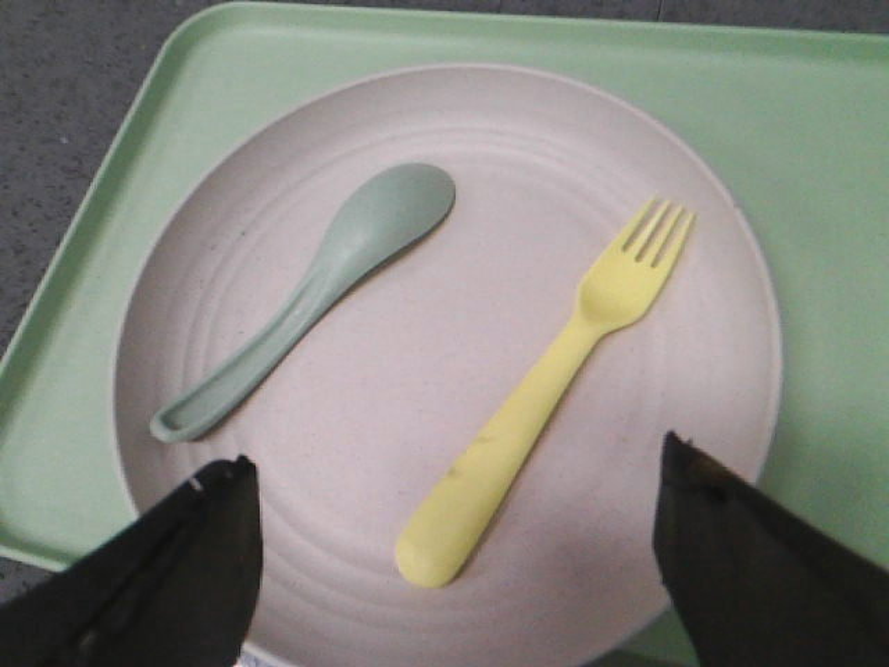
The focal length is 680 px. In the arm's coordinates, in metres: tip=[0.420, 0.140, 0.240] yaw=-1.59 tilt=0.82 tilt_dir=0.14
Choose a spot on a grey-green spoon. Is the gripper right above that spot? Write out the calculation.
Grey-green spoon: at (307, 292)
Going straight down, the gripper lands at: (519, 572)
Offset right in the image ≈ -0.076 m
Offset up in the image ≈ 0.105 m
Image right, in the arm's axes = (cos(yaw), sin(yaw)) = (cos(-1.59), sin(-1.59)) = (-0.019, -1.000)
Image up, in the arm's axes = (-sin(yaw), cos(yaw)) = (1.000, -0.019)
Move = offset right · image right + offset up · image up = -0.076 · (-0.019, -1.000) + 0.105 · (1.000, -0.019) = (0.106, 0.074) m
Goal = tip + move = (0.420, 0.140) + (0.106, 0.074) = (0.526, 0.214) m
Distance to move = √(0.106² + 0.074²) = 0.129 m
Lined up (within 0.02 m)? 0.129 ≥ 0.02, so no
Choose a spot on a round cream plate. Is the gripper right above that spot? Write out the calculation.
Round cream plate: at (417, 360)
Going straight down, the gripper lands at: (519, 572)
Offset right in the image ≈ -0.033 m
Offset up in the image ≈ 0.075 m
Image right, in the arm's axes = (cos(yaw), sin(yaw)) = (cos(-1.59), sin(-1.59)) = (-0.019, -1.000)
Image up, in the arm's axes = (-sin(yaw), cos(yaw)) = (1.000, -0.019)
Move = offset right · image right + offset up · image up = -0.033 · (-0.019, -1.000) + 0.075 · (1.000, -0.019) = (0.076, 0.032) m
Goal = tip + move = (0.420, 0.140) + (0.076, 0.032) = (0.496, 0.172) m
Distance to move = √(0.076² + 0.032²) = 0.082 m
Lined up (within 0.02 m)? 0.082 ≥ 0.02, so no
